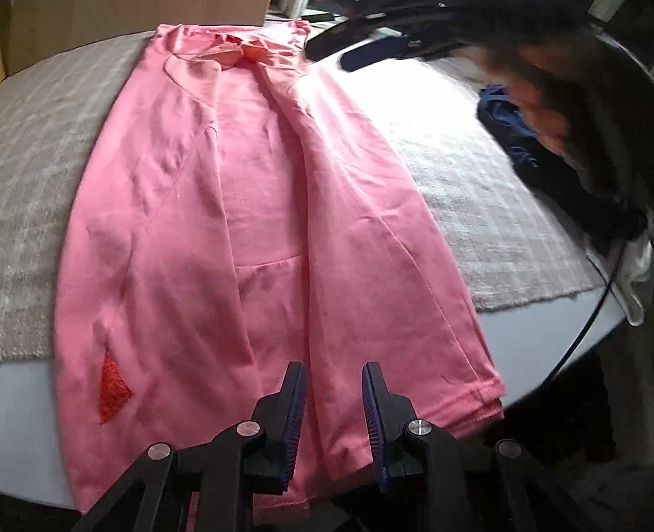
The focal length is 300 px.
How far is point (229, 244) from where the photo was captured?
160 mm

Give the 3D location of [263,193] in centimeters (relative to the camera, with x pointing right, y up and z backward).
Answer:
(-4.1, 4.7, -18.6)

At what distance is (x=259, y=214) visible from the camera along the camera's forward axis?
177 millimetres

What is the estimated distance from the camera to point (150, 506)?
0.04 metres

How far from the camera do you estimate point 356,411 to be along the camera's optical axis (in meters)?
0.13

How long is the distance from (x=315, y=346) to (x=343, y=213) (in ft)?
0.28

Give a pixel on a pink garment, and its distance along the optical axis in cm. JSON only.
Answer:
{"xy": [261, 215], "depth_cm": 17.7}

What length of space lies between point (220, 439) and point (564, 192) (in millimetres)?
514

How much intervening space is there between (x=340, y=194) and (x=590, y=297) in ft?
1.06

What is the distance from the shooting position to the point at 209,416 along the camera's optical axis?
4.52 inches

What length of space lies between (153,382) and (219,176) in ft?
0.43

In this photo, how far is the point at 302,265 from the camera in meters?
0.17

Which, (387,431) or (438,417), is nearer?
(387,431)

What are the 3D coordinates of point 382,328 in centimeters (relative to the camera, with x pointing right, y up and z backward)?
(3.0, -3.4, -15.8)

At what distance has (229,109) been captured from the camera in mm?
227

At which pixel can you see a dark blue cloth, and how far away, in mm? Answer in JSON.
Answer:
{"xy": [509, 127], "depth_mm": 367}

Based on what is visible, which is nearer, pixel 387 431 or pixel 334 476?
pixel 387 431

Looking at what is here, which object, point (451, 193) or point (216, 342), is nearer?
point (216, 342)

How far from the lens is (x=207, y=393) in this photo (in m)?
0.12

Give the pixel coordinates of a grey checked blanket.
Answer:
(13, 167)
